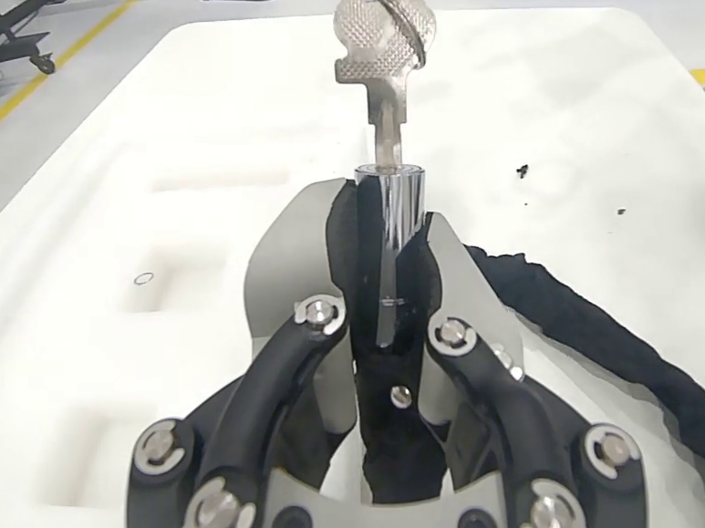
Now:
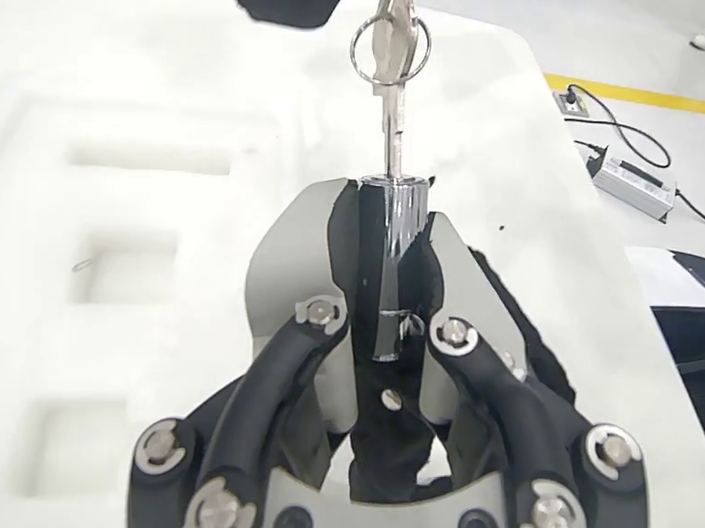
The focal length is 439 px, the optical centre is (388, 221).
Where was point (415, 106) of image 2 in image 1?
[501, 100]
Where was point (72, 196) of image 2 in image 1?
[146, 220]
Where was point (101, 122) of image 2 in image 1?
[180, 156]
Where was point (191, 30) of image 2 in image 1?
[276, 75]
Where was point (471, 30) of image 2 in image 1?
[565, 18]
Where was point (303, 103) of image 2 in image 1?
hidden
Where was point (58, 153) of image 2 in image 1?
[142, 185]
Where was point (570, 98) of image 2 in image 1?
out of view
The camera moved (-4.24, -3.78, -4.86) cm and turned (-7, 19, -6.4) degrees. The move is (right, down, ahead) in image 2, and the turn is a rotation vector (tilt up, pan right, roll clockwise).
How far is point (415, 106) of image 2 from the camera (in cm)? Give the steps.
In image 1: (501, 100)
Lens distortion: small
Corrected for the turn = (501, 100) rotated by (7, -19, 6.4) degrees = (370, 51)
Shift in y = 51 − 106 = -55 px
Pixels from centre = 51 − 221 = -170 px
Depth = (focal length × move down − pixels from centre × move ahead) / shift = (439 × (-3.78) − (-170) × (-4.86)) / (-55) = (-1659.42 − 826.2) / (-55) = -2485.62 / (-55) = 45.2 cm
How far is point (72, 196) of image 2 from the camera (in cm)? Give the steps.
In image 1: (146, 220)
Lens distortion: too large to triangulate
Estimated depth ≈ 25.6 cm
